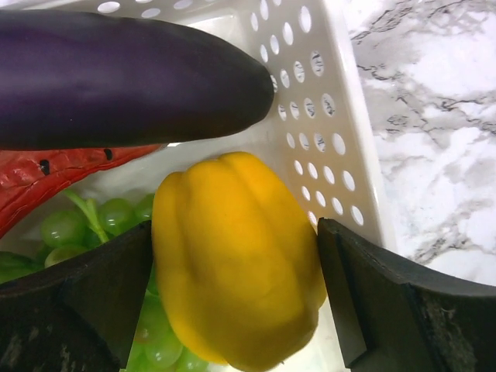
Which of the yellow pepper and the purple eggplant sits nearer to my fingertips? the yellow pepper
